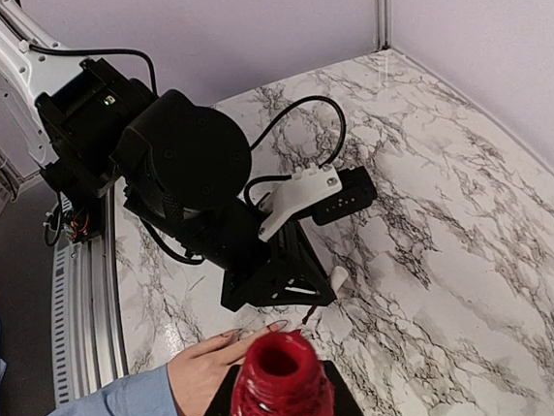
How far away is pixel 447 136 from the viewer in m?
0.52

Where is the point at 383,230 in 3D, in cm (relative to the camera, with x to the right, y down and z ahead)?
(14.2, 3.0, 43.2)

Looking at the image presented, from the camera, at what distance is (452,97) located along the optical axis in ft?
1.95

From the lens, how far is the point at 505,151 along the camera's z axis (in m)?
0.48

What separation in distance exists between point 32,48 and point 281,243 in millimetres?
261

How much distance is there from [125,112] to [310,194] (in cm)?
15.0

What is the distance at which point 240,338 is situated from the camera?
0.37 m

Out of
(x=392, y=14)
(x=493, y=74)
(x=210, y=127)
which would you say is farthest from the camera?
(x=392, y=14)

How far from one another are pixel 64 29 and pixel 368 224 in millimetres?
676

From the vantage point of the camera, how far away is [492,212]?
0.41 m

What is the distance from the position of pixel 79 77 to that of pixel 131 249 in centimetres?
32.6

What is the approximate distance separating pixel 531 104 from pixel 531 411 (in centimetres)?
48.5

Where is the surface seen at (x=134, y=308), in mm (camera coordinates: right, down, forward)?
(-196, 138, 417)

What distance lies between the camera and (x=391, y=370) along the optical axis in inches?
12.47

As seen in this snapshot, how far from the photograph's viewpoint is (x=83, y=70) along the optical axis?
0.701ft

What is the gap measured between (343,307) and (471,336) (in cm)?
15.8

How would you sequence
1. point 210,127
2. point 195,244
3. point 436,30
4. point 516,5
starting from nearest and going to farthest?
point 210,127
point 195,244
point 516,5
point 436,30

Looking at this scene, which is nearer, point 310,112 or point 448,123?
point 448,123

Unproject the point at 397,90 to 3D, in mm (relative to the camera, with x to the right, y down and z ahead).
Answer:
(248, -241, 631)

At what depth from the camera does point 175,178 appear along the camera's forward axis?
0.17 metres

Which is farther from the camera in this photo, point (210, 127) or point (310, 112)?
point (310, 112)

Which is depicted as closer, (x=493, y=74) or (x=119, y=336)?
(x=119, y=336)

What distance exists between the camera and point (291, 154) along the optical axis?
55.3cm
